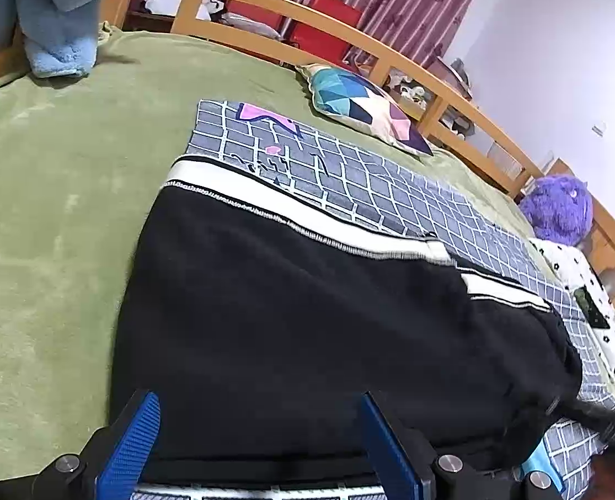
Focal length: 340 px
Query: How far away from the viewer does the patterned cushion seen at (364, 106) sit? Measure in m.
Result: About 0.796 m.
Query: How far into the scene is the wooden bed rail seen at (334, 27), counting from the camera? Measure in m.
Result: Its depth is about 0.919 m.
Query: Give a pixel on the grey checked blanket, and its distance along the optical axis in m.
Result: (375, 184), 0.500 m
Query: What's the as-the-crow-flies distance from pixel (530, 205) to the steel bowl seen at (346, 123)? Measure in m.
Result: I can't find the steel bowl in this picture.
